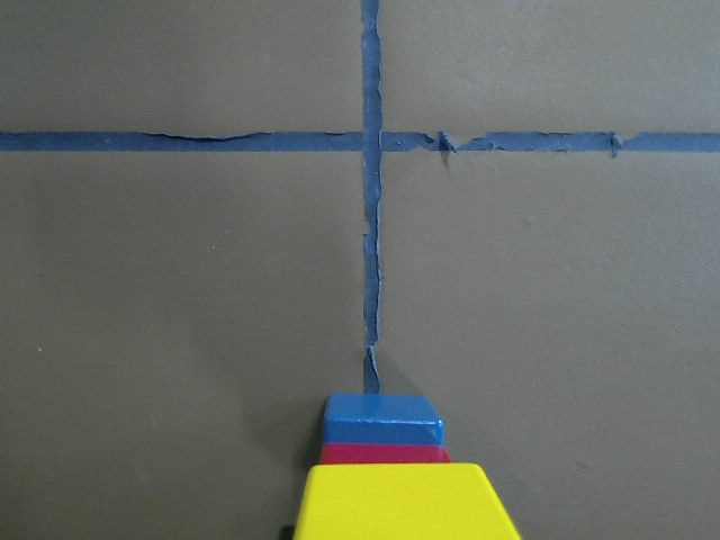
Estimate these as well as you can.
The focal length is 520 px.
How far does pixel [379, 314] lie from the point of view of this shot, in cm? ~26.9 centimetres
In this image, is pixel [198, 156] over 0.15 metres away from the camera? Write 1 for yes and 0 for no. 1
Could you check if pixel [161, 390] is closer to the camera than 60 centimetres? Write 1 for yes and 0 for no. 1
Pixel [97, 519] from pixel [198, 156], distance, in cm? ~19.1 centimetres
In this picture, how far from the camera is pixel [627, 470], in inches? ~10.6 inches
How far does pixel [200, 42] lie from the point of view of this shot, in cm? ~27.1 centimetres
